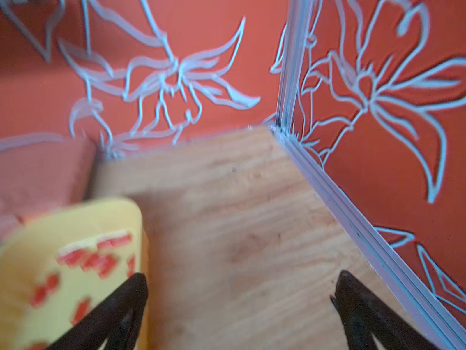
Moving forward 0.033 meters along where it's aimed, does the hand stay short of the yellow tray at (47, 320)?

Yes.

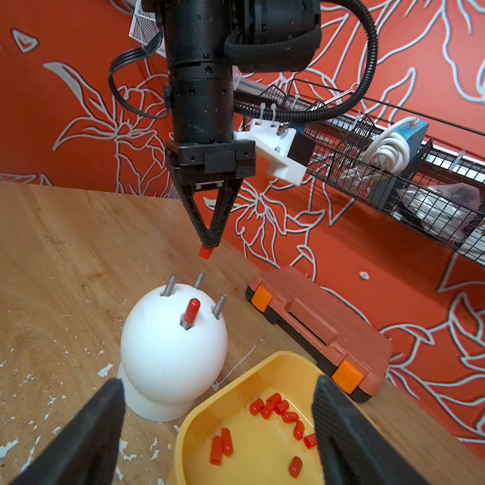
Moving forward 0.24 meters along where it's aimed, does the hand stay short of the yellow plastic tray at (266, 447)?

No.

